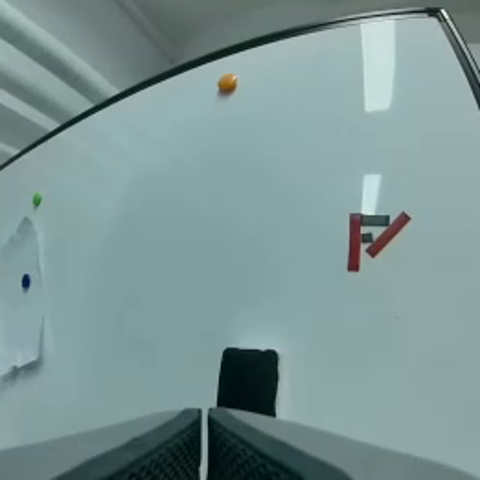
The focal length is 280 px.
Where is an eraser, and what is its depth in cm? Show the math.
Position in the image: (249, 379)
Edges: (218, 377), (279, 384)
Size in pixels = sqrt((279 - 218)^2 + (384 - 377)^2) = 61 px
Actual size: about 6.2 cm
Distance from the camera = focal length * actual size / size in pixels = 280 * 6.2 / 61 = 28.5 cm
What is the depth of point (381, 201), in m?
0.24
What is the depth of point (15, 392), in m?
0.49
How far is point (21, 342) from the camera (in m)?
0.48
